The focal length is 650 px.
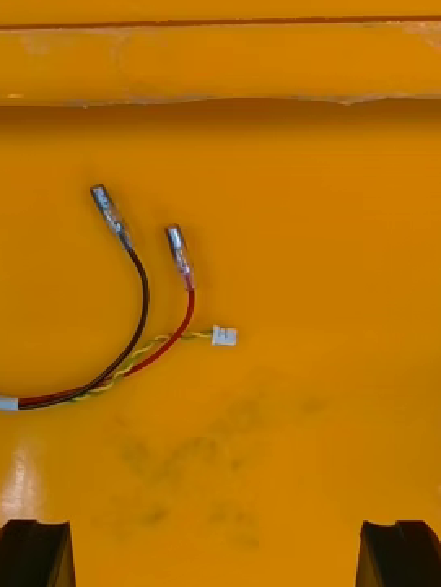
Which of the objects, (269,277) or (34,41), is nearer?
(34,41)

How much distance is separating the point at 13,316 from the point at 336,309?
11.1cm

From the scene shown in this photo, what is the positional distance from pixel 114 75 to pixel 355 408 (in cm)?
15.3

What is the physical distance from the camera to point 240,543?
0.258 meters

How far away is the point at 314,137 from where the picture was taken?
20.1 centimetres

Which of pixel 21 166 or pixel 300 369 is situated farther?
pixel 300 369

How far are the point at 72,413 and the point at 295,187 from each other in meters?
0.115

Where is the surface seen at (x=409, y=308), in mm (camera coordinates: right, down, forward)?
(65, 5, 222)

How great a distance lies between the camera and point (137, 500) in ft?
0.825

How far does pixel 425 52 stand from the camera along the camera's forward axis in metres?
0.130

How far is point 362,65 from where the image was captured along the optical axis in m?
0.131

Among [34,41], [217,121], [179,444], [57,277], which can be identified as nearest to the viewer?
[34,41]

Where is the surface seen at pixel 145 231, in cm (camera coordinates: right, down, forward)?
(-2.5, -2.1, 21.3)

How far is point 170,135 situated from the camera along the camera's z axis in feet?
0.660

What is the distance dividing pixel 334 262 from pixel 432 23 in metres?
0.099

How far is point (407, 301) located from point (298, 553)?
11.0 cm

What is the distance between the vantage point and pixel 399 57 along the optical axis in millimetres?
130

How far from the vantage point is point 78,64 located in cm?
13.2

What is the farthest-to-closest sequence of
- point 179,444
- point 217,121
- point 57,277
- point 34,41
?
1. point 179,444
2. point 57,277
3. point 217,121
4. point 34,41

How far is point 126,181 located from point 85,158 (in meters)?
0.015

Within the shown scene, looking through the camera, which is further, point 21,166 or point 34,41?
point 21,166

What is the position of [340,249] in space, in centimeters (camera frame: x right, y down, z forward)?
(4.0, -1.5, 21.5)

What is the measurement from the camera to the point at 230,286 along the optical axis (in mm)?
220
